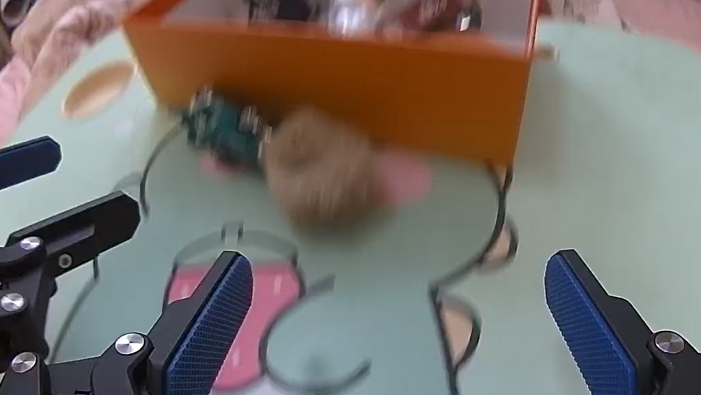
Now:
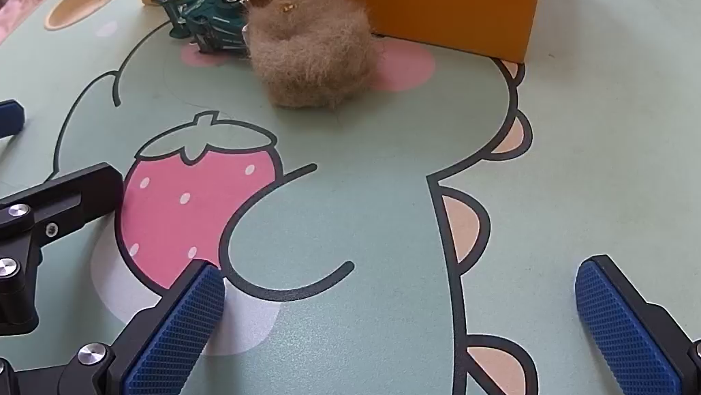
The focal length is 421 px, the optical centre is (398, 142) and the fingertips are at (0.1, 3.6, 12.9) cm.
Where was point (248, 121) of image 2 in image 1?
[270, 232]
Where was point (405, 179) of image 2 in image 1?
[407, 291]
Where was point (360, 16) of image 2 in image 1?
[364, 147]
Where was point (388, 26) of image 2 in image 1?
[389, 136]
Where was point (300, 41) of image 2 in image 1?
[312, 174]
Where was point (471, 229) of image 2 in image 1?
[465, 329]
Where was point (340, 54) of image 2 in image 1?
[349, 188]
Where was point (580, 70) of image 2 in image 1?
[565, 167]
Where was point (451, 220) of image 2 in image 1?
[448, 322]
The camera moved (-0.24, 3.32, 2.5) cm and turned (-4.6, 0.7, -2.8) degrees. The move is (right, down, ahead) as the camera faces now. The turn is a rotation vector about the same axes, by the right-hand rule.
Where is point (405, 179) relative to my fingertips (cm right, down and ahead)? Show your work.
Match in image 1: (407, 291)
Lens distortion: too large to triangulate
Depth ~ 13.9 cm
Right of the camera = (x - centre x) * depth / focal length = (405 - 398) * 13.9 / 421 = 0.2 cm
Down from the camera = (y - centre y) * depth / focal length = (179 - 142) * 13.9 / 421 = 1.2 cm
Offset = (right, down, depth) - fingertips = (0.2, 1.2, 13.9) - (0.1, 3.6, 12.9) = (0.1, -2.4, 1.0) cm
Is that point where the fingertips would close? no
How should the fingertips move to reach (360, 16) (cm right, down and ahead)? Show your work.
Match in image 1: (364, 147)
Lens distortion: small
Corrected for the turn = (364, 147) rotated by (4.6, -0.7, 2.8) degrees = (359, 111)
Disparity in y = 111 - 16 = 95 px
Pixels from centre = 111 - 142 = -31 px
Depth = (focal length * move down - pixels from centre * move ahead) / disparity = (421 * 3.32 - (-31) * 2.5) / 95 = (1397.72 - (-77.5)) / 95 = 1475.22 / 95 = 15.5 cm
Right of the camera = (x - centre x) * depth / focal length = (360 - 398) * 15.5 / 421 = -1.4 cm
Down from the camera = (y - centre y) * depth / focal length = (16 - 142) * 15.5 / 421 = -4.6 cm
Offset = (right, down, depth) - fingertips = (-1.4, -4.6, 15.5) - (0.1, 3.6, 12.9) = (-1.5, -8.2, 2.6) cm
Is that point where the fingertips would close? no
